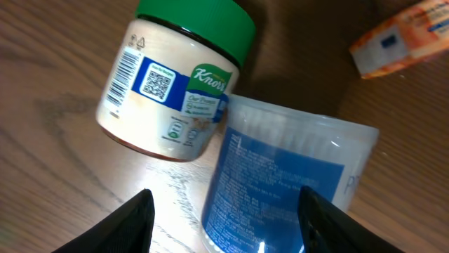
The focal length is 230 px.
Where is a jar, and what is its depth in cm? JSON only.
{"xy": [187, 41], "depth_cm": 10.4}
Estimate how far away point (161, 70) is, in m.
0.104
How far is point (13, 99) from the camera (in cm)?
17.4
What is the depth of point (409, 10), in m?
0.115
